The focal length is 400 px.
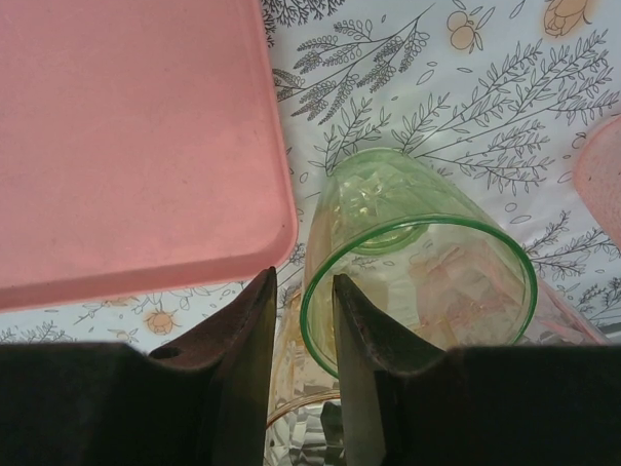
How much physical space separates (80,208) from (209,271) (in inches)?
3.00

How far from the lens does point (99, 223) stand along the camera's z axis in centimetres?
21.8

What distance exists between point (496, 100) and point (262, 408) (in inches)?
6.82

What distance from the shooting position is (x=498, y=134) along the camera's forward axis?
20.2 cm

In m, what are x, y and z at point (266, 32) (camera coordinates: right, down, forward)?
(-0.019, -0.087, 0.174)

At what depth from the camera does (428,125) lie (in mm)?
198

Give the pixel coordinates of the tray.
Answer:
(123, 139)

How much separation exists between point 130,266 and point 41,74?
0.354 ft

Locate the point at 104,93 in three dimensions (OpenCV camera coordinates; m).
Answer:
(-0.094, -0.064, 0.182)

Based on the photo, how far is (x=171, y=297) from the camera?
0.827ft

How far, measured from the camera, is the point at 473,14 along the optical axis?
17.3 cm

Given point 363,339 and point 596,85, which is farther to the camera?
point 596,85

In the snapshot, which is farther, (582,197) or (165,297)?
(165,297)

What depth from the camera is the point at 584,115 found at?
0.198 m

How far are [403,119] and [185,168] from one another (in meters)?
0.111

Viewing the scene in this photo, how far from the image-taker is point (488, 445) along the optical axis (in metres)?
0.031

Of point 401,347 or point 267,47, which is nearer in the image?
point 401,347

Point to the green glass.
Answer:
(420, 263)

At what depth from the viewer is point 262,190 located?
0.211m
